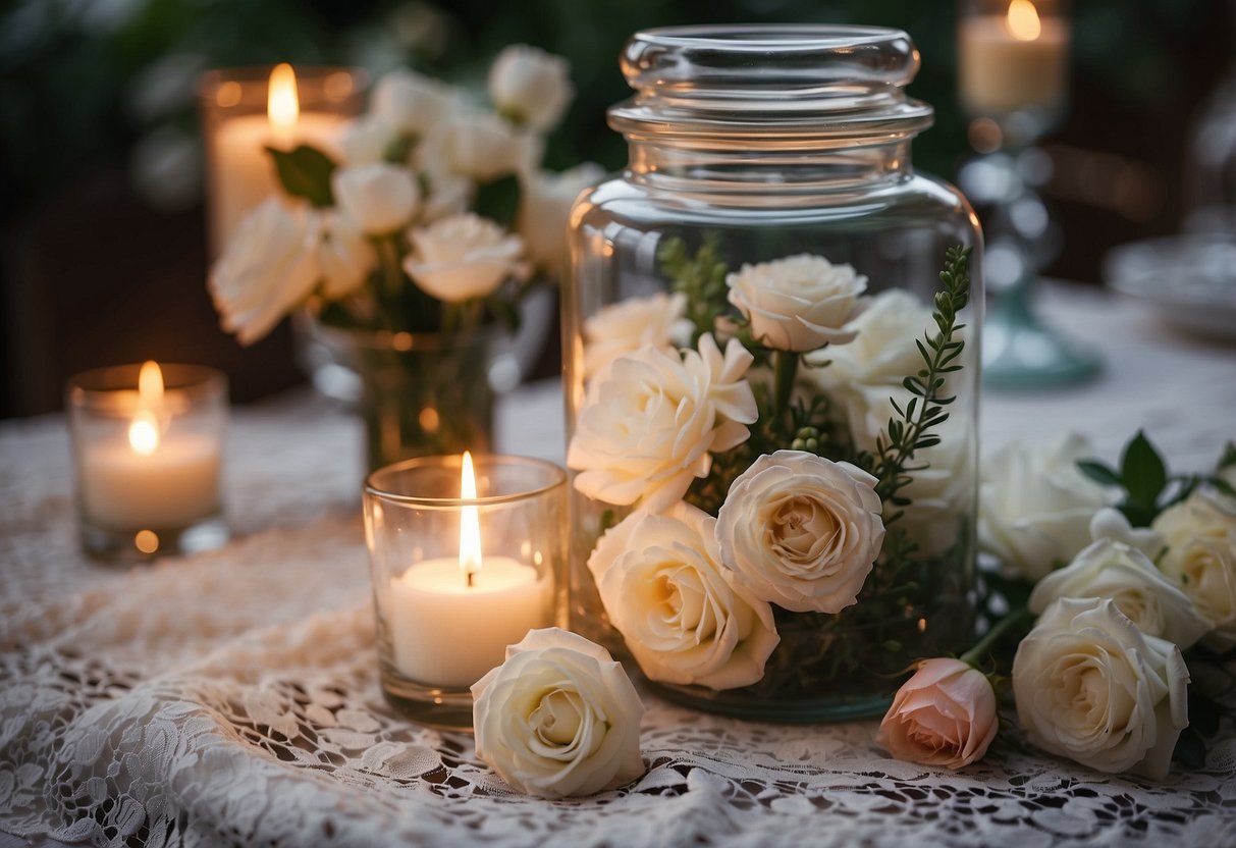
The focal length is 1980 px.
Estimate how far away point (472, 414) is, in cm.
91.5
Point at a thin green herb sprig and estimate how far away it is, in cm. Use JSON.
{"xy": [923, 390], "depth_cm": 71.3}
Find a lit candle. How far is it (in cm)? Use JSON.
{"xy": [463, 605], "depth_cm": 70.7}
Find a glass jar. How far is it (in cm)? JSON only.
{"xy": [771, 377], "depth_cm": 72.0}
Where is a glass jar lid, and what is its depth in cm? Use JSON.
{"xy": [770, 82], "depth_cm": 71.5}
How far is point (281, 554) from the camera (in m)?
0.90
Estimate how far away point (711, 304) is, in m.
0.74
